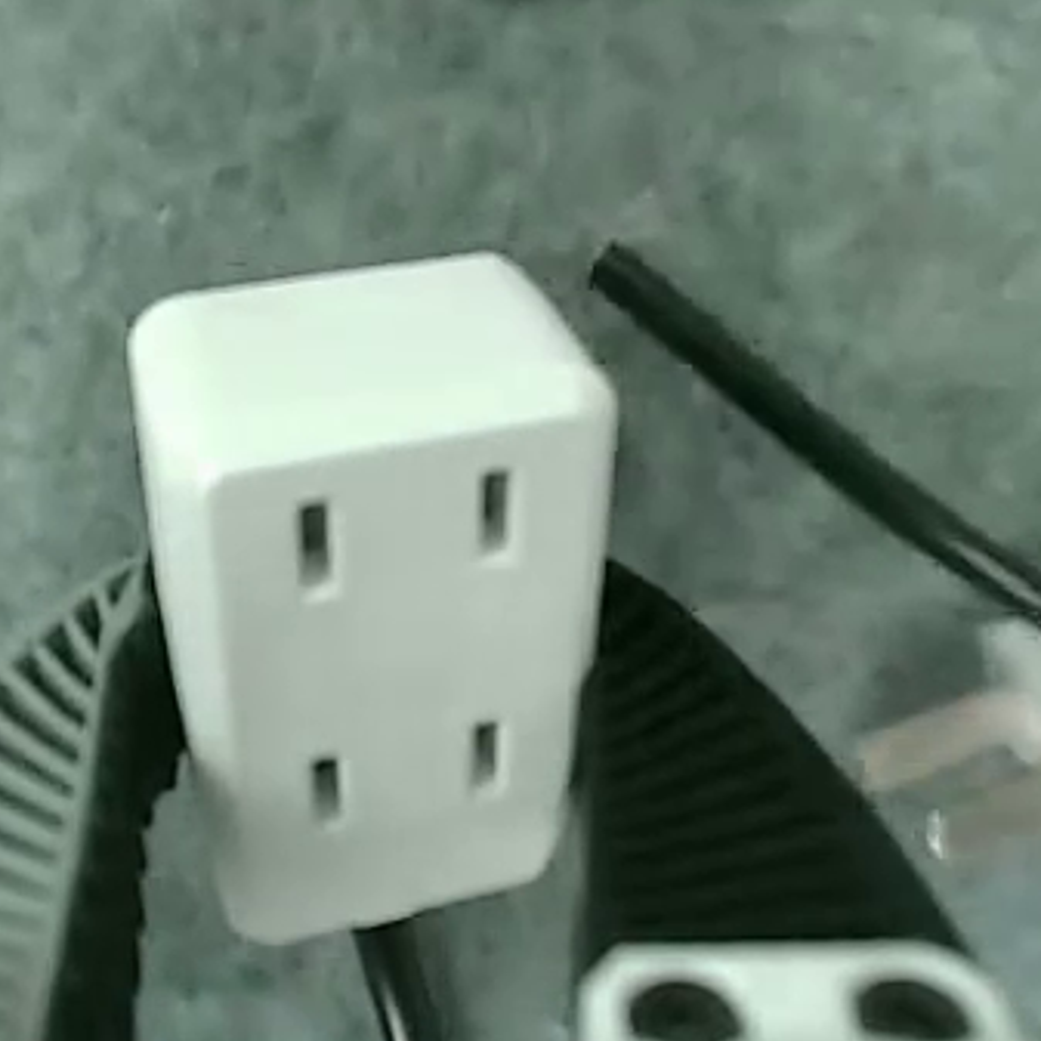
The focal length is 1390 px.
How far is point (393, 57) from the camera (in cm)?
11.8
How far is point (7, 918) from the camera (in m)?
0.080
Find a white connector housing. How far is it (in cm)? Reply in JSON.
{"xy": [378, 449], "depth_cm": 8.8}
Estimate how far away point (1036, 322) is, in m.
0.130
